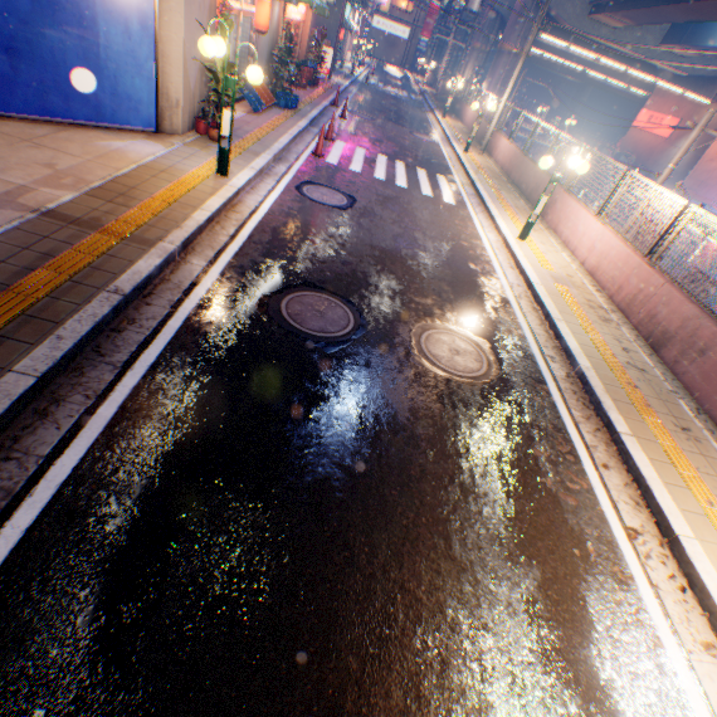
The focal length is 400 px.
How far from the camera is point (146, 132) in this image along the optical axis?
8555mm

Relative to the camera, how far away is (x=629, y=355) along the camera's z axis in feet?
23.3

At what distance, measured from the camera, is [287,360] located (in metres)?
4.75

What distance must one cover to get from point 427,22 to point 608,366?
79969 mm

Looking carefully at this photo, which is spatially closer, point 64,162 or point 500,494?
point 500,494

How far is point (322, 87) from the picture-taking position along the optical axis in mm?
21871

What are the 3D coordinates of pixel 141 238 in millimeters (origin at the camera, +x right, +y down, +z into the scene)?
(-2928, -1624, 5423)

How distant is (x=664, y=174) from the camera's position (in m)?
11.2

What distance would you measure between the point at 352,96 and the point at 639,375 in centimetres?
2453

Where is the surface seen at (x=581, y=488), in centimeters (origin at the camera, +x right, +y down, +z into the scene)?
(252, 147, 455)

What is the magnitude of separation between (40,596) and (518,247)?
10558 mm

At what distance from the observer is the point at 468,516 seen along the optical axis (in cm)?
383

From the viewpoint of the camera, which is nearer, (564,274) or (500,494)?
(500,494)

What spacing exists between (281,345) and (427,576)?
2.95 m

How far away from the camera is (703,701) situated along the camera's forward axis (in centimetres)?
316

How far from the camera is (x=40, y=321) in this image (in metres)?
3.84

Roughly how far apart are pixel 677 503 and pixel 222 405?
5.06 meters

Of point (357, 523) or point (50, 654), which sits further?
point (357, 523)

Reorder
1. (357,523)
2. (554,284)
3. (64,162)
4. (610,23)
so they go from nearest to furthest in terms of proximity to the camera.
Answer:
(357,523) < (64,162) < (554,284) < (610,23)

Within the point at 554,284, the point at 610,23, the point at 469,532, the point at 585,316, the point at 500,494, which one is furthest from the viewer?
the point at 610,23

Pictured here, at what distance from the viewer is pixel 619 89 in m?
58.0

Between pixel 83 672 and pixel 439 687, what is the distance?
2.19 m

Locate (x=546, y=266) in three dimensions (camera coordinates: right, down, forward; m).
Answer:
(4.48, -2.20, 9.56)
